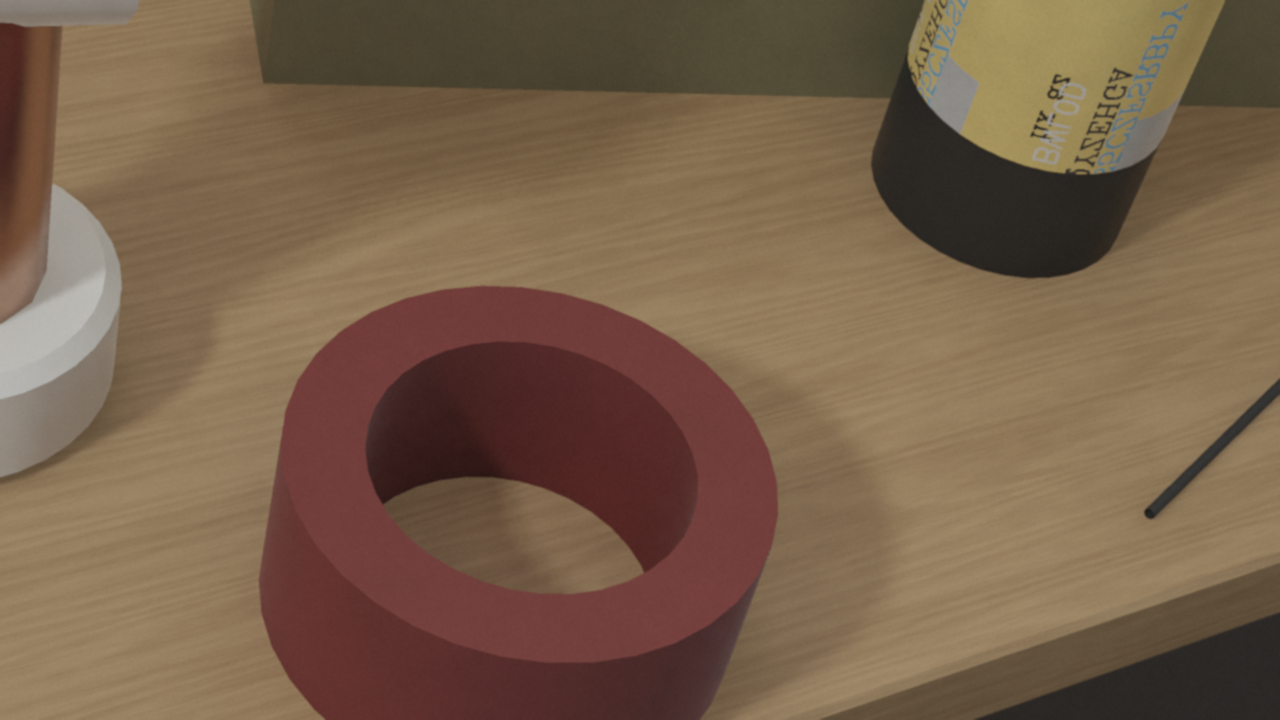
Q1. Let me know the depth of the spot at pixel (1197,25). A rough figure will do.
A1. 27 inches

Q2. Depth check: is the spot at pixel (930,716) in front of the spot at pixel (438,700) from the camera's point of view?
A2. no

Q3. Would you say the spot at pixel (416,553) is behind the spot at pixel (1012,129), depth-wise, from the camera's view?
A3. no

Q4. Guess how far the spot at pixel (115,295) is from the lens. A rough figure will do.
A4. 25 inches

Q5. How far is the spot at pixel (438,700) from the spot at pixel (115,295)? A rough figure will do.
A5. 5 inches

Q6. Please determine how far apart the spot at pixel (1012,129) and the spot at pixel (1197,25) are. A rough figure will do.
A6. 2 inches

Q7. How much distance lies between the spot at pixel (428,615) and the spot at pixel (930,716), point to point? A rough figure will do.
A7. 6 inches

